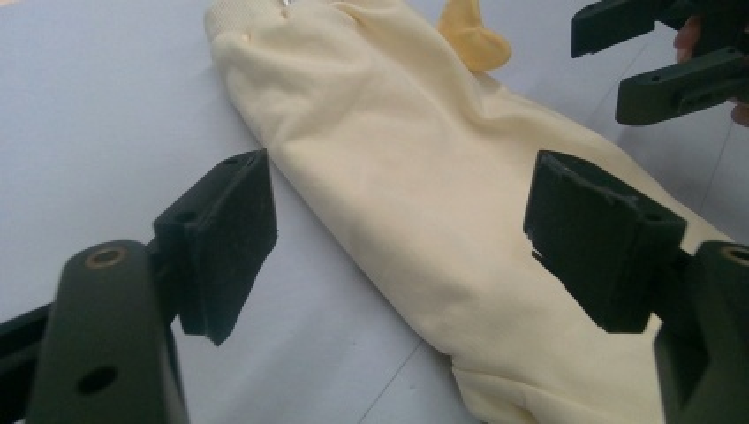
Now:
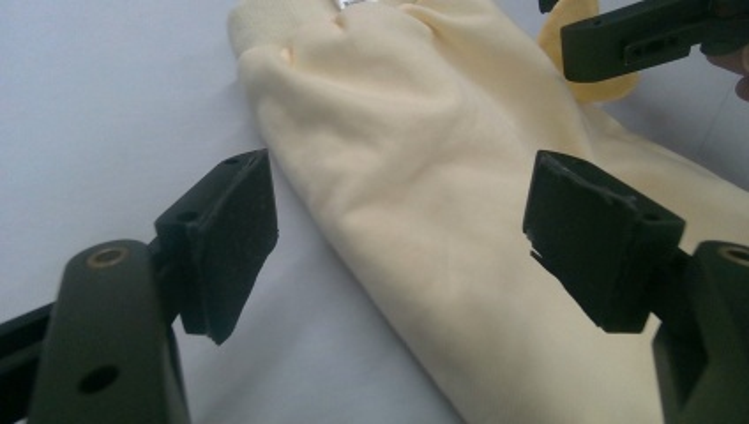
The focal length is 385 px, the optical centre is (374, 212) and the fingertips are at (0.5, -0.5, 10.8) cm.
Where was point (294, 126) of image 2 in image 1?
[252, 87]
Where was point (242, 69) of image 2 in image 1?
[214, 49]
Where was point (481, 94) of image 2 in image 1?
[391, 62]
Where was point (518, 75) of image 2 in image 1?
[423, 50]
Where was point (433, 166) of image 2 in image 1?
[353, 113]
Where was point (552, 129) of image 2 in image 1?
[449, 90]
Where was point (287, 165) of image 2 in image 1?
[247, 115]
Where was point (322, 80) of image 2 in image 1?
[271, 52]
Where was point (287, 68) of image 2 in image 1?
[246, 46]
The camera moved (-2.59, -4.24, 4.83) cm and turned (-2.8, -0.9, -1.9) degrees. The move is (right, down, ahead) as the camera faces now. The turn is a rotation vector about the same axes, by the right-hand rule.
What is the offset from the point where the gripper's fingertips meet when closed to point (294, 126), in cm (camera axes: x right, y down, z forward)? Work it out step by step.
Same point in image 1: (252, 87)
Lens distortion: small
Without the rotation = (252, 87) rotated by (2.8, 0.9, 1.9) degrees = (261, 63)
Shift in y = 63 - 126 = -63 px
Pixels from centre = 63 - 212 = -149 px
Depth = (focal length * move down - pixels from centre * move ahead) / shift = (385 * (-4.24) - (-149) * 4.83) / (-63) = (-1632.4 - (-719.67)) / (-63) = -912.73 / (-63) = 14.5 cm
Right of the camera = (x - centre x) * depth / focal length = (294 - 374) * 14.5 / 385 = -3.0 cm
Down from the camera = (y - centre y) * depth / focal length = (126 - 212) * 14.5 / 385 = -3.2 cm
Offset = (right, down, depth) - fingertips = (-3.0, -3.2, 14.5) - (0.5, -0.5, 10.8) = (-3.5, -2.7, 3.7) cm
If I closed now, would that point be between the fingertips? no
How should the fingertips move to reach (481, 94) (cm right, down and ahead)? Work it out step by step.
Same point in image 1: (391, 62)
Lens distortion: small
Without the rotation = (391, 62) rotated by (2.8, 0.9, 1.9) degrees = (403, 41)
Shift in x = 403 - 481 = -78 px
Pixels from centre = 403 - 374 = 29 px
Depth = (focal length * move right - pixels from centre * move ahead) / shift = (385 * (-2.59) - 29 * 4.83) / (-78) = (-997.15 - 140.07) / (-78) = -1137.22 / (-78) = 14.6 cm
Right of the camera = (x - centre x) * depth / focal length = (481 - 374) * 14.6 / 385 = 4.1 cm
Down from the camera = (y - centre y) * depth / focal length = (94 - 212) * 14.6 / 385 = -4.5 cm
Offset = (right, down, depth) - fingertips = (4.1, -4.5, 14.6) - (0.5, -0.5, 10.8) = (3.6, -4.0, 3.8) cm
If I closed now, would that point be between the fingertips? no
